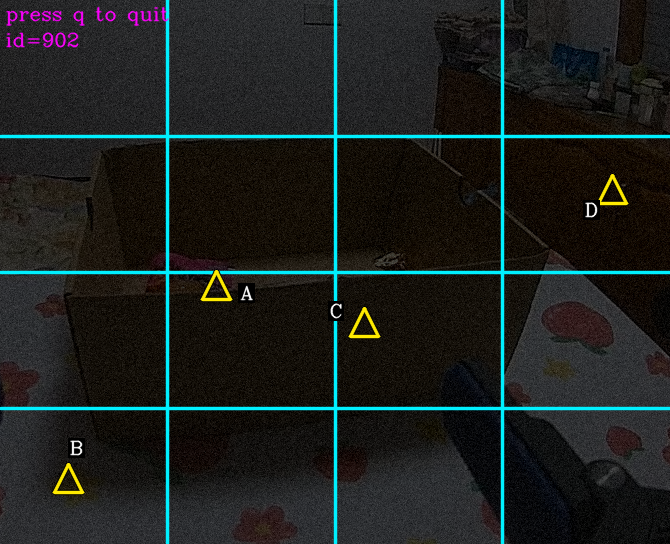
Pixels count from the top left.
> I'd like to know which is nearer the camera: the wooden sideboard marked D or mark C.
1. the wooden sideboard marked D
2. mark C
2.
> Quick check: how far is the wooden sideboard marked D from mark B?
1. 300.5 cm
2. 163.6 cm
2.
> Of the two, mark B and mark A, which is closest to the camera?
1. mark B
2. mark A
1.
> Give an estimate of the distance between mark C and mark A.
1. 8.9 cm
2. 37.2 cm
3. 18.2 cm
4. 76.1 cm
3.
